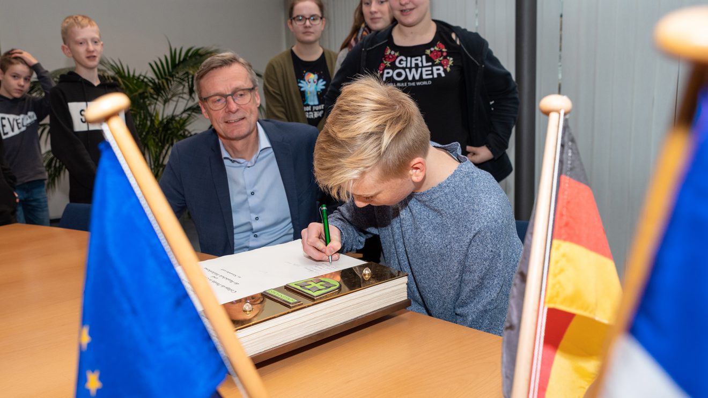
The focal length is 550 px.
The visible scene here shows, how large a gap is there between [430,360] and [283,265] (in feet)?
1.67

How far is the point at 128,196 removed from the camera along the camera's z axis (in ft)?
2.18

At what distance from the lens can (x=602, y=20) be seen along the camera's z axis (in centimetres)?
353

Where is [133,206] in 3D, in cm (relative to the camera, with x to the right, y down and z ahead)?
(-27, 1, 66)

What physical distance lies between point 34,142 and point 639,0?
13.7ft

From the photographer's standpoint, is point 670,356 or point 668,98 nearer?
point 670,356

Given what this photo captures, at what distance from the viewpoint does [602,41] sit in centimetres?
357

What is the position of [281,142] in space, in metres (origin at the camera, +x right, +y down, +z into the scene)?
(-0.30, -0.24, 2.30)

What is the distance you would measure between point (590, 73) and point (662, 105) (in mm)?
544

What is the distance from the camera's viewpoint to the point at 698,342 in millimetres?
383

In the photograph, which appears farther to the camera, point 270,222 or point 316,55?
point 316,55

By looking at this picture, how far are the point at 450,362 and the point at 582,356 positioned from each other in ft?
1.43

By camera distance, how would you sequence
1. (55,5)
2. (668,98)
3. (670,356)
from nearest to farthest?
1. (670,356)
2. (668,98)
3. (55,5)

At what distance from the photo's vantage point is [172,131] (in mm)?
5574

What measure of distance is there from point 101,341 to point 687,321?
0.63m

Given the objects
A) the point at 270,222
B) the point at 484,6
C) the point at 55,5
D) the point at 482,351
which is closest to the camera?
the point at 482,351

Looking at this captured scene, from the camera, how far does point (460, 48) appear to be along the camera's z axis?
8.01ft

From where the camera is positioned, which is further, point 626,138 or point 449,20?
point 449,20

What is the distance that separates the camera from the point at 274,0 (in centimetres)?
767

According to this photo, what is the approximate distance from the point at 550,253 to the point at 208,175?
69.6 inches

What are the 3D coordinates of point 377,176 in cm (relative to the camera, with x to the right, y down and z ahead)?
(6, -5, 136)

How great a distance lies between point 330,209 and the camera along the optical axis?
2.37 metres

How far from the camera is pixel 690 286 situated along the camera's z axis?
377 mm
